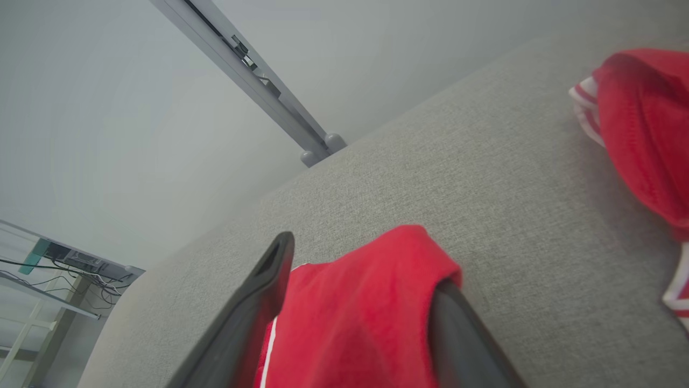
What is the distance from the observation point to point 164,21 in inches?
16.79

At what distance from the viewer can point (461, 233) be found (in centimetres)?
17.8

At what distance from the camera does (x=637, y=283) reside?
117 mm

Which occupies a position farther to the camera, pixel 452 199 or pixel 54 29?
pixel 54 29

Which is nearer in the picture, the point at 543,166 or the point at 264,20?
the point at 543,166

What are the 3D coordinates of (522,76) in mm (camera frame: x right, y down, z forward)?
(158, -123, 232)

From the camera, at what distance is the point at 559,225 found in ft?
0.484

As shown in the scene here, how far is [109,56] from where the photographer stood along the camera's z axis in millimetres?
458

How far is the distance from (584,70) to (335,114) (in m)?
0.456

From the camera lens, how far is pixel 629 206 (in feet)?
0.436

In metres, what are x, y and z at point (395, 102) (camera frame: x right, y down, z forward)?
(0.108, -0.240, 0.564)

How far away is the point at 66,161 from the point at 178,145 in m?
0.298

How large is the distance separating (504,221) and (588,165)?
0.193ft

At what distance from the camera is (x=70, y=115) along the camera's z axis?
536mm

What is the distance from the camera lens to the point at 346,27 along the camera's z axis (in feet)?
1.485

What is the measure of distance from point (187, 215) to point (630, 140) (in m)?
0.925

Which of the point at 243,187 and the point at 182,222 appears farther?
the point at 182,222
